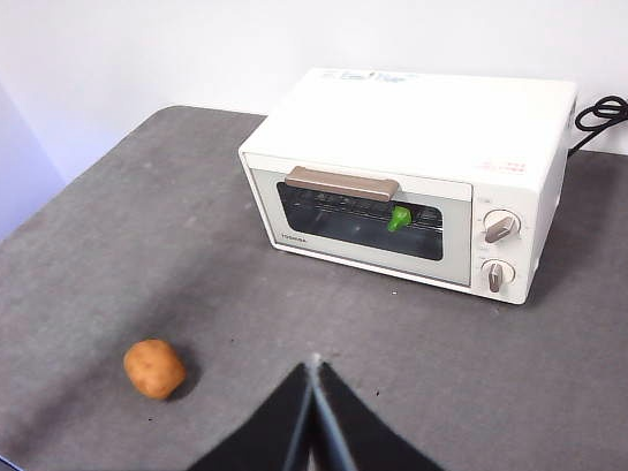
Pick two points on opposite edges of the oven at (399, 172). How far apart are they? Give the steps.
True size ≈ 26.5 cm
Edges: (383, 273), (416, 74)
Size in the image = sqrt((416 - 383)^2 + (273 - 74)^2) = 202 px
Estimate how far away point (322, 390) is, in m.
0.110
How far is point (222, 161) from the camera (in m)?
1.005
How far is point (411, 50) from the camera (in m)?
0.857
